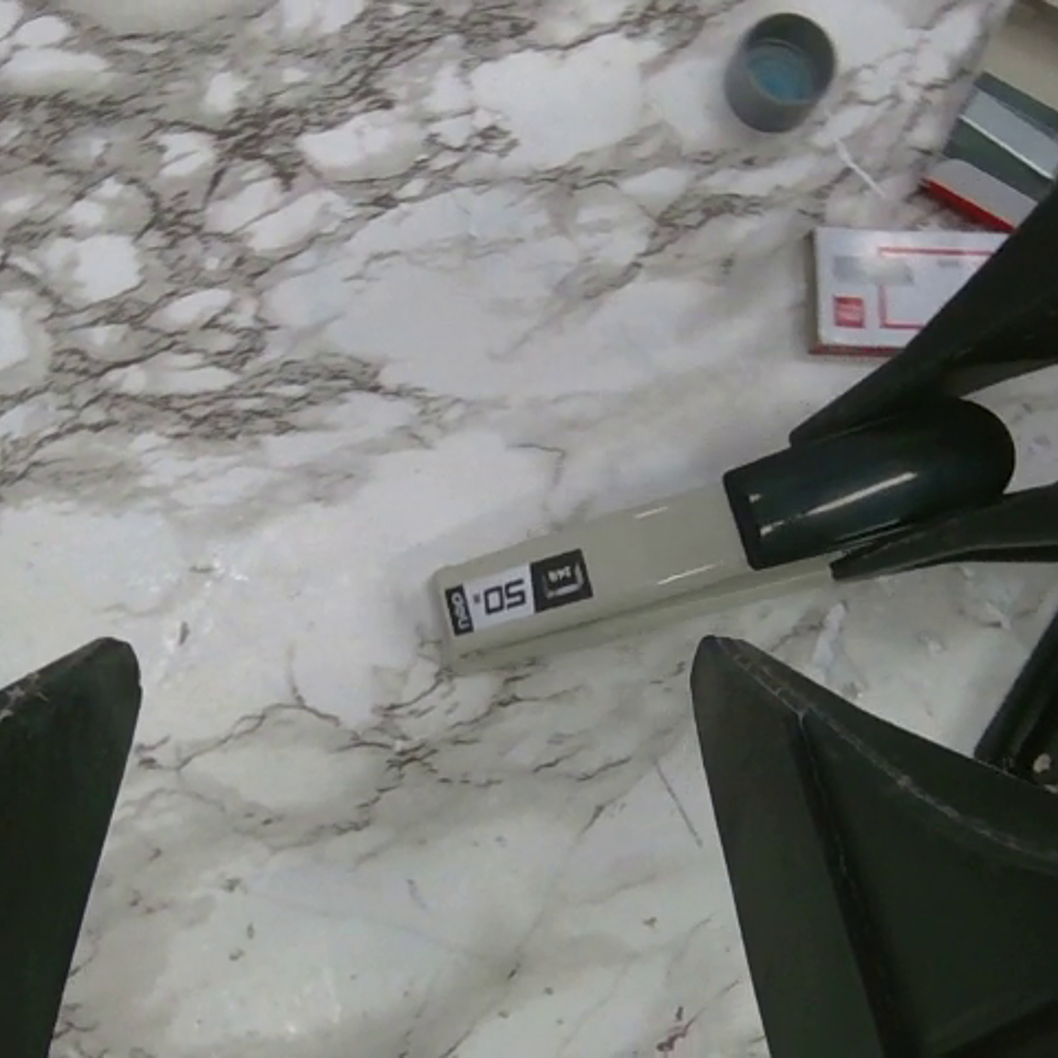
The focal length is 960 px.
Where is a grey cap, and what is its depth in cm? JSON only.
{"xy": [776, 76], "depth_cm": 30.2}
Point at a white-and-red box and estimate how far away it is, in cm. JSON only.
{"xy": [887, 274], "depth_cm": 30.0}
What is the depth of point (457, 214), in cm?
30.5
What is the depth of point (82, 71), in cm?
30.3
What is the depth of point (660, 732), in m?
0.29
